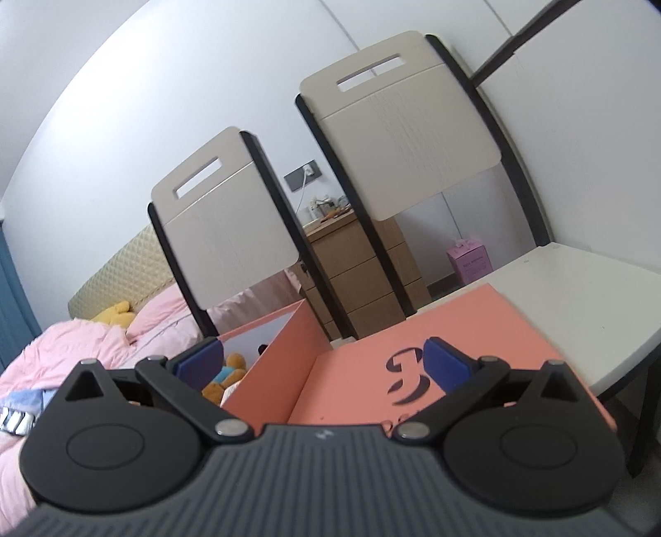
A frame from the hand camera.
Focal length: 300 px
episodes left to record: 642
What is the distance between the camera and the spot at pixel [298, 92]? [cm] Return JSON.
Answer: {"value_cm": 134}
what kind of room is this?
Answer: It looks like a bedroom.
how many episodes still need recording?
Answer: 642 episodes
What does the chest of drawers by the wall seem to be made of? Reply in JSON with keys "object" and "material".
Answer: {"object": "chest of drawers", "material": "wood"}
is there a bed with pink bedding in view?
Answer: Yes, on the left.
